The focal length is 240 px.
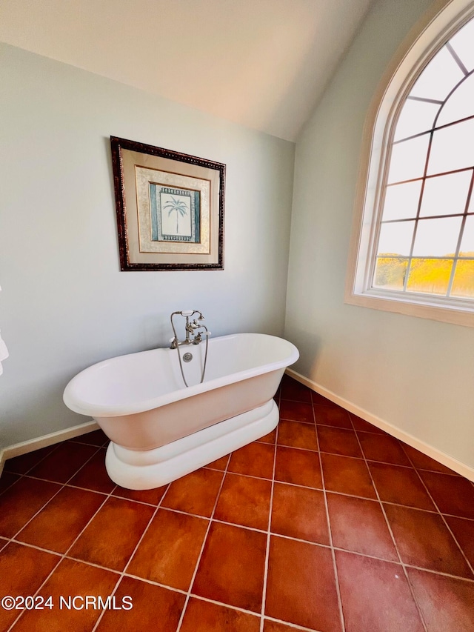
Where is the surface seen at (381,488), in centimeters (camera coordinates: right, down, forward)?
(79, 95, 133)

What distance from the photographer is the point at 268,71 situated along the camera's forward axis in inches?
65.0

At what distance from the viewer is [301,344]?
242 cm

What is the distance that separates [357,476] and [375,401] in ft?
2.04

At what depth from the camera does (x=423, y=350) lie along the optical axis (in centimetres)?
154

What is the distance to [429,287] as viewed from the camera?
1585 millimetres

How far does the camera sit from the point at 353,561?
100cm

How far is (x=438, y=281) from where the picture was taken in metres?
1.54

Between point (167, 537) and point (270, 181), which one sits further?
point (270, 181)

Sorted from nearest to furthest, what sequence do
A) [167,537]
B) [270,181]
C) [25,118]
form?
1. [167,537]
2. [25,118]
3. [270,181]

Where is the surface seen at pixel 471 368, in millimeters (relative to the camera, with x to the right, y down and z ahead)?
(1321, 296, 1361)

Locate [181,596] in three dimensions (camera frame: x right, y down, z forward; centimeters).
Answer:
(-21, 103, 89)

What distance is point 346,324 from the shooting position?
1975 mm

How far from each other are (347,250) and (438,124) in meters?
0.86

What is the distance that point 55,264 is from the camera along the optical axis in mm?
1444

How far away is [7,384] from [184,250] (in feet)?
4.51

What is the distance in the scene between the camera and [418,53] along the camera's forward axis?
1428 millimetres

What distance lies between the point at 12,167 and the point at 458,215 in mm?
2502

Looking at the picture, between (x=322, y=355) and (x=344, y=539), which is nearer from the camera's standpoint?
(x=344, y=539)

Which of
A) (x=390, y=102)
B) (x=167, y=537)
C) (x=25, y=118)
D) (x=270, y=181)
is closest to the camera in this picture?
(x=167, y=537)

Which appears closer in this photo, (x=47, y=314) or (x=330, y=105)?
(x=47, y=314)

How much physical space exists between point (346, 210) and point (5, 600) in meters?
2.67

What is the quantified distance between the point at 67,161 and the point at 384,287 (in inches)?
88.4
